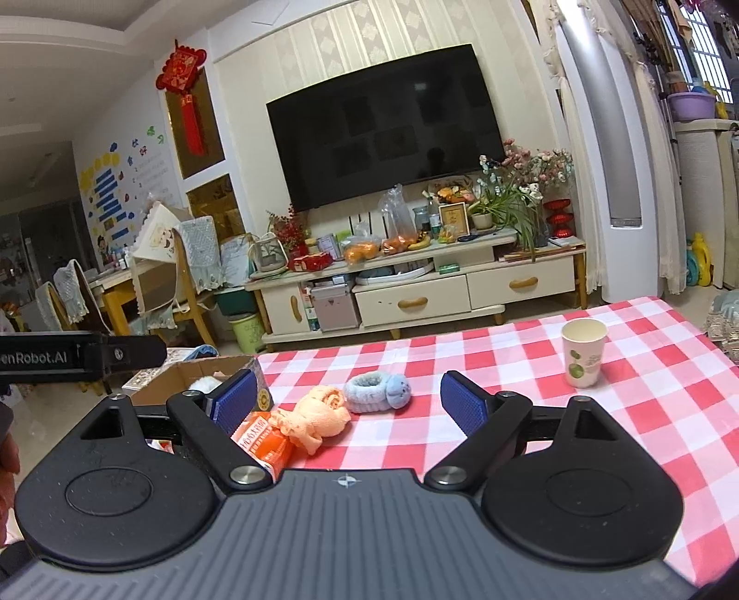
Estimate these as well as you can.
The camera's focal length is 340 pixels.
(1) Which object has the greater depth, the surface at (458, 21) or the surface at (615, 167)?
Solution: the surface at (458, 21)
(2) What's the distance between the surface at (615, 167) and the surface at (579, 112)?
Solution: 0.9 ft
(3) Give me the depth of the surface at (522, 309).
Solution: 5.1 ft
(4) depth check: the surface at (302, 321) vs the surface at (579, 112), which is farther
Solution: the surface at (302, 321)
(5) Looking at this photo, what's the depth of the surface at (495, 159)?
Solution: 5.0 ft
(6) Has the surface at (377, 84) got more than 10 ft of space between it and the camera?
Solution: no
